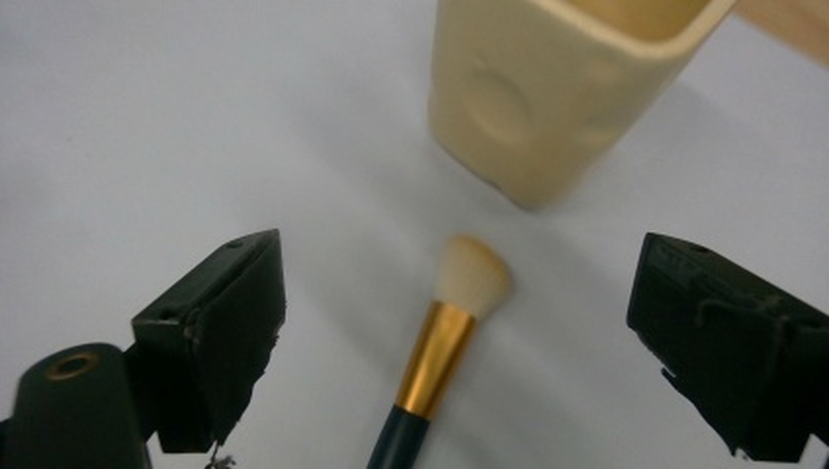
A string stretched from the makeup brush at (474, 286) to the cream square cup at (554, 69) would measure 3.5 in.
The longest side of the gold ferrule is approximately 1.8 in.
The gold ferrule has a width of 0.7 in.
